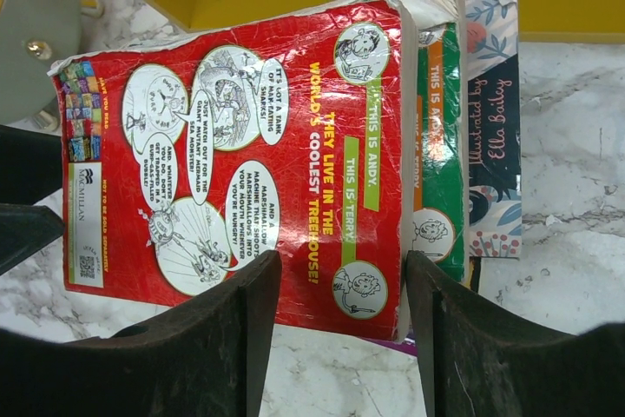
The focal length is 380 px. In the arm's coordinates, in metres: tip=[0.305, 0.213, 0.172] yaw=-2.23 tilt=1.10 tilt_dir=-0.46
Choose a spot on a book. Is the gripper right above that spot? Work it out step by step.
Book: pixel (239, 126)
Where the gripper would land: (340, 257)
Offset right in the picture ≈ -0.044 m
Offset up in the picture ≈ 0.058 m
Picture right, in the arm's axes = (cos(yaw), sin(yaw)) = (cos(-2.23), sin(-2.23)) = (-0.612, -0.790)
Picture up, in the arm's axes = (-sin(yaw), cos(yaw)) = (0.790, -0.612)
Move = offset right × picture right + offset up × picture up = -0.044 × (-0.612, -0.790) + 0.058 × (0.790, -0.612) = (0.073, -0.001) m
New position = tip + move = (0.305, 0.213) + (0.073, -0.001) = (0.378, 0.212) m
Distance to move = √(0.073² + (-0.001)²) = 0.073 m
Lined up (within 0.02 m)? 0.073 ≥ 0.02, so no
